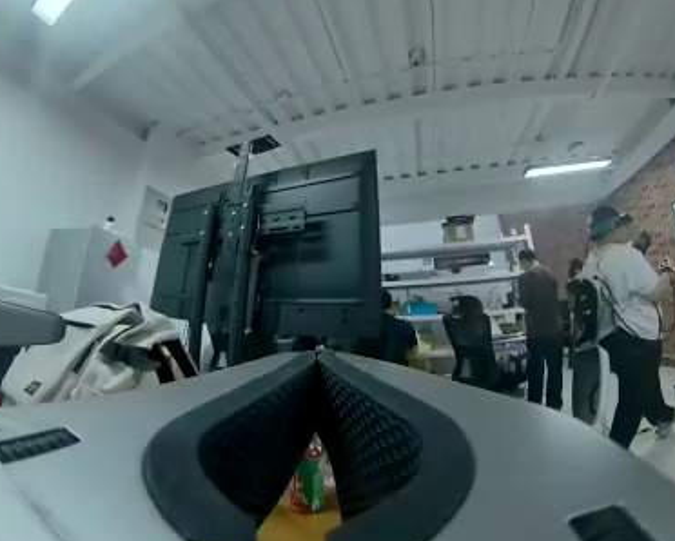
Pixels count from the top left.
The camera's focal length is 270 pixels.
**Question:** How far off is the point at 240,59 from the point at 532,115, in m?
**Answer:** approximately 3.013 m

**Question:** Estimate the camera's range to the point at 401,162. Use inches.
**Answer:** approximately 132.6 in

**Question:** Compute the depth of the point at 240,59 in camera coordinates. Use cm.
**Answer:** approximately 170.2 cm

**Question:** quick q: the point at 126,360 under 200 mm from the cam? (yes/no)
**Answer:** no

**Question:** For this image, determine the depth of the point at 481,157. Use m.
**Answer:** approximately 3.211 m

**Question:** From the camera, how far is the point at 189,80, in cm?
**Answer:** approximately 185.6 cm

